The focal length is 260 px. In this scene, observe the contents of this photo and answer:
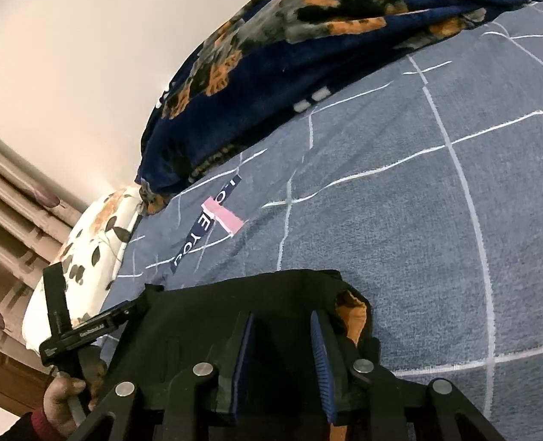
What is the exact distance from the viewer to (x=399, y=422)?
0.047m

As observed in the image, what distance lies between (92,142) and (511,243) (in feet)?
3.021

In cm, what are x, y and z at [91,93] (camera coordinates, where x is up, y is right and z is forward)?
(35.6, -47.9, 52.4)

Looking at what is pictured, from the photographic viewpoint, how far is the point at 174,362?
17.6cm

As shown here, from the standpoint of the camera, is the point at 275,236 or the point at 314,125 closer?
the point at 275,236

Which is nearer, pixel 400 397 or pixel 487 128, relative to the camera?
pixel 400 397

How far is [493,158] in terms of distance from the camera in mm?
103

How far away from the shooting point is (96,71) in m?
0.472

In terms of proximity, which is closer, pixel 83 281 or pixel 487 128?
pixel 487 128

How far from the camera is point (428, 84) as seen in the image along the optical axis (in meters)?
0.170

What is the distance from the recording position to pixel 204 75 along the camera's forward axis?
1.109ft

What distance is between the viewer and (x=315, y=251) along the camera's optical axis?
160mm

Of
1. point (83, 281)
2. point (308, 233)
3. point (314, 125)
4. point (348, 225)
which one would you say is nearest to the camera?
point (348, 225)

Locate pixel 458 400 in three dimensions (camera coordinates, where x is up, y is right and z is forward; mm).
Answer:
(-52, 56, 49)

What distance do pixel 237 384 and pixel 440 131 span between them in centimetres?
17.8

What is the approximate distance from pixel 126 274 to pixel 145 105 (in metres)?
0.401

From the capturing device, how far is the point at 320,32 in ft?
0.737

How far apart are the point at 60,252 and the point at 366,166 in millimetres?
937

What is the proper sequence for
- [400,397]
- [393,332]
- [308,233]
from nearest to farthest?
[400,397] < [393,332] < [308,233]

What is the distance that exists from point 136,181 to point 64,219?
0.487 meters

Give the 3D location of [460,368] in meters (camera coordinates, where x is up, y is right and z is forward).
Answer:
(-0.055, 0.073, 0.070)

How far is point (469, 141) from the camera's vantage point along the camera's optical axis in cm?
12.0

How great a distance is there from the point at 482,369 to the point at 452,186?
0.093m
